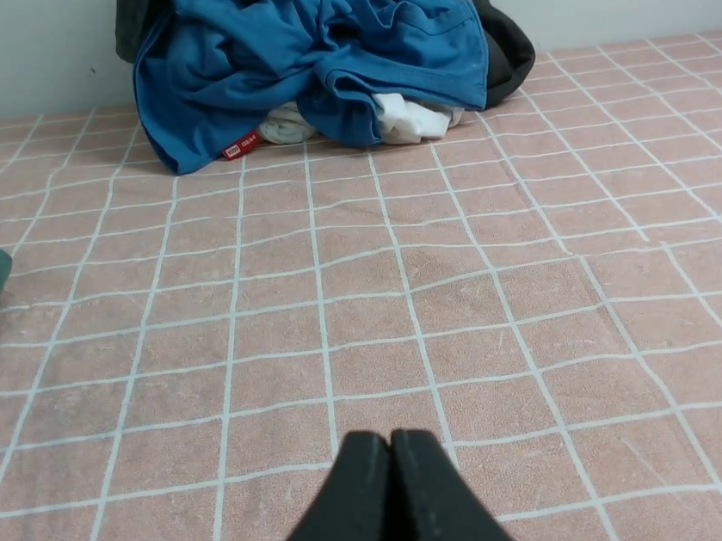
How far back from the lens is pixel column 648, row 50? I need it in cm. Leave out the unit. 79.9
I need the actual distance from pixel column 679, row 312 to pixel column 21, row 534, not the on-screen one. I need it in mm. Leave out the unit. 331
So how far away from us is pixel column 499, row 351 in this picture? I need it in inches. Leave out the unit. 15.5
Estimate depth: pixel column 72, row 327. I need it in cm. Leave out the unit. 45.0
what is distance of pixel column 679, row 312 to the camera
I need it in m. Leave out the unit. 0.412
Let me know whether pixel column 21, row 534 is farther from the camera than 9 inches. Yes.
